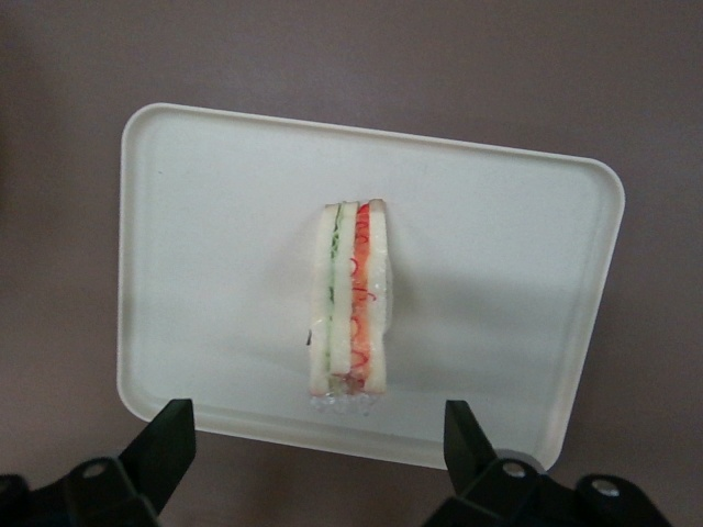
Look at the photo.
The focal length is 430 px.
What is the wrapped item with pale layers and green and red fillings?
It is a sandwich.
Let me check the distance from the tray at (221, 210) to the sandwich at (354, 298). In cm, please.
~13.4cm
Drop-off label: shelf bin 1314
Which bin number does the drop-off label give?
Bin 1314
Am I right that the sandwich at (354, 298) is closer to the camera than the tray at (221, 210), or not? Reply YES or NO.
YES
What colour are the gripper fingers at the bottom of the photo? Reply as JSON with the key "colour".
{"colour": "black"}
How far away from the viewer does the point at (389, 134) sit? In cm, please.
31.6cm or so.
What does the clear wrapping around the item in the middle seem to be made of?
It seems to be made of thin, clear plastic.
